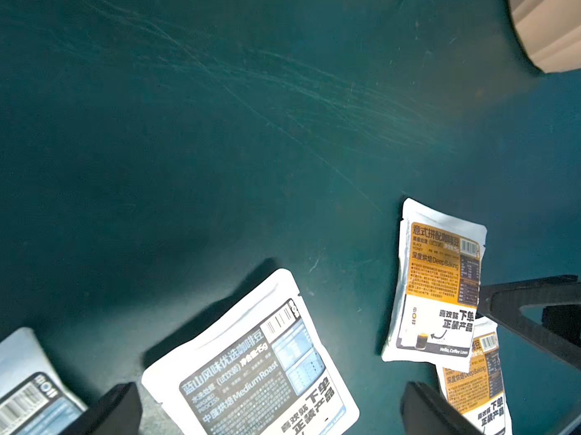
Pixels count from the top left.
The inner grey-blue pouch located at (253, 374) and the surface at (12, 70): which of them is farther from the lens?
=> inner grey-blue pouch located at (253, 374)
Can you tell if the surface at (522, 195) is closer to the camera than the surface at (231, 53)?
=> no
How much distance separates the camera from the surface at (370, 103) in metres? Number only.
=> 0.209
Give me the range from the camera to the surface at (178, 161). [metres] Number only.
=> 0.147
